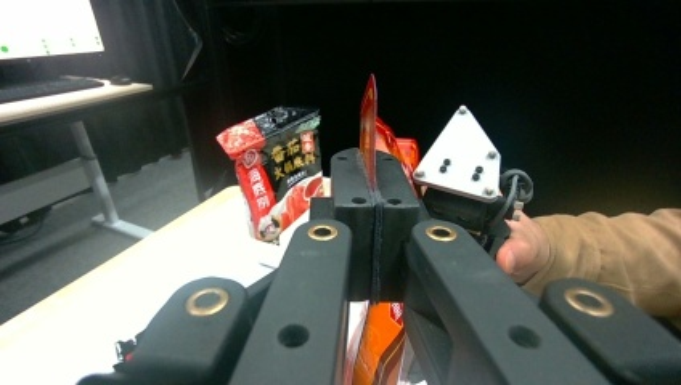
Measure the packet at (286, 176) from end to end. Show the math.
Physical size ≈ 15.8 cm
Opposite edges: (263, 113), (300, 214)
Size in pixels = √((300 - 263)² + (214 - 113)²) = 108 px
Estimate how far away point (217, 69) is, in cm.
138.7
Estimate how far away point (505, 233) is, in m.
0.248
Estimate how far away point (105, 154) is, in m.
2.161
